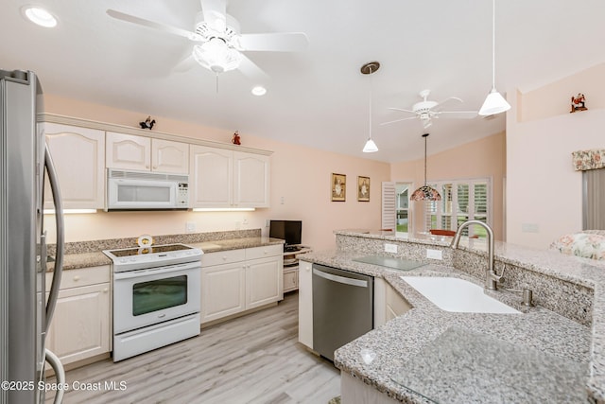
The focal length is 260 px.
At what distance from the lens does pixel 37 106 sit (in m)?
0.82

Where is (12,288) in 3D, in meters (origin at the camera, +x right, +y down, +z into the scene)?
(-0.82, 0.24, 0.74)

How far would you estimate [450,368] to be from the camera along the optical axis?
2.37ft

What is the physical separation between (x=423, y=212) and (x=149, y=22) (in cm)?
603

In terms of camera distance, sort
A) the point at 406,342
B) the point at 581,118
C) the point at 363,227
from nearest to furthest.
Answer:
1. the point at 406,342
2. the point at 581,118
3. the point at 363,227

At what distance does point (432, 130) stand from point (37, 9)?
4.92m

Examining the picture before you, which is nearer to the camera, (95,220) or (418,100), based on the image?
(95,220)

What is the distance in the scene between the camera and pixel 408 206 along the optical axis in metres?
6.30

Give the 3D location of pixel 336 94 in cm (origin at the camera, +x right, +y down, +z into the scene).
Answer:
(40, -128, 308)

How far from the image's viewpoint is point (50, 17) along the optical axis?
171cm

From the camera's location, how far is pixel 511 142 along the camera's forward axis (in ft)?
11.5

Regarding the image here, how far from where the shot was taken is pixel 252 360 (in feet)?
7.60

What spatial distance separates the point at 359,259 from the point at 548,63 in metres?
3.07

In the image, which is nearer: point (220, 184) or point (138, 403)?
point (138, 403)

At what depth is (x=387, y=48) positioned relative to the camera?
7.70 feet

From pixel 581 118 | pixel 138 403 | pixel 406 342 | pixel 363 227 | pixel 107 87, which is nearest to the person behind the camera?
pixel 406 342

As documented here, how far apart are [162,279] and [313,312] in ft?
4.85

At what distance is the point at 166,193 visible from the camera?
2.81m

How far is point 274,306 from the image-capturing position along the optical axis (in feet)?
11.5

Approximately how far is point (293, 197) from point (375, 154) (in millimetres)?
2333

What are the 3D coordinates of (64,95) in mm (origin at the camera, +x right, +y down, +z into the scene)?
(-2248, -1010, 2459)

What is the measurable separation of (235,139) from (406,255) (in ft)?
8.28

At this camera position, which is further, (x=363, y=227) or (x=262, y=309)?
(x=363, y=227)
